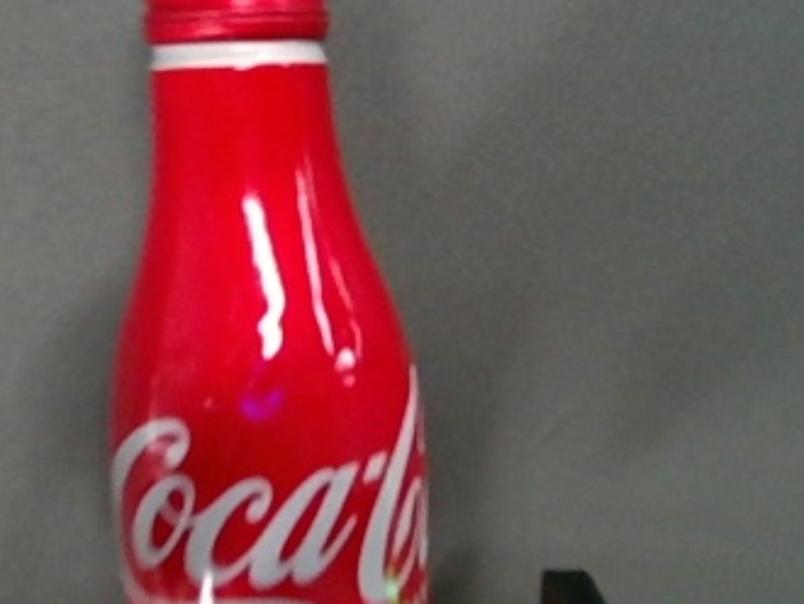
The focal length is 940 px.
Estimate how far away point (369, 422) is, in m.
0.124
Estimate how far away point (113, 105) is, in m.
0.170
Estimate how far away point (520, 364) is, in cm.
18.8
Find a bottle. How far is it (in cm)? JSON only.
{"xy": [266, 400], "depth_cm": 12.0}
